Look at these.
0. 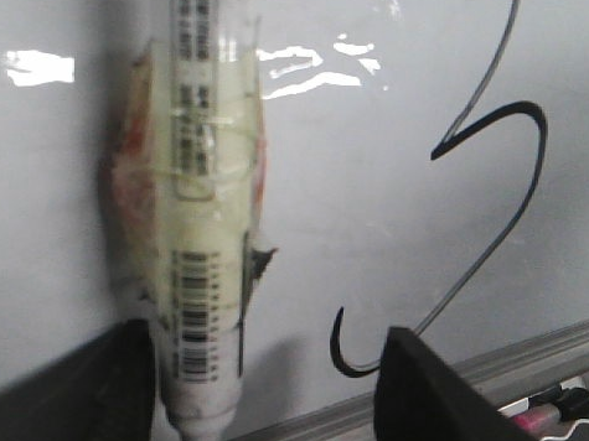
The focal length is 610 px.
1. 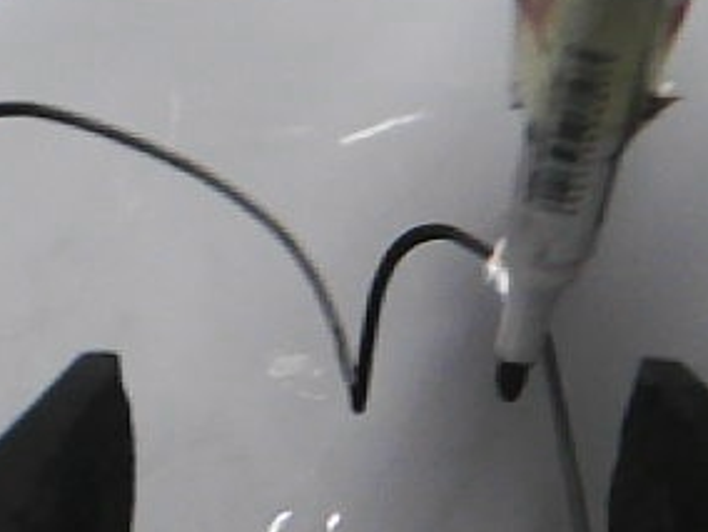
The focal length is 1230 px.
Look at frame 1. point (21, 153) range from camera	24.9 cm.
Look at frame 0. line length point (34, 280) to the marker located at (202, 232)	3.5 cm.
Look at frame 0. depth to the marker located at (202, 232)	9.6 cm.
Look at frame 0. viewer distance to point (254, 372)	14.7 cm.
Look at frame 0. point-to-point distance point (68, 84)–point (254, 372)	8.1 cm.
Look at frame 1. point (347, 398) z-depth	25.1 cm.
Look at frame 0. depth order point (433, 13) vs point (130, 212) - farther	Point (433, 13).
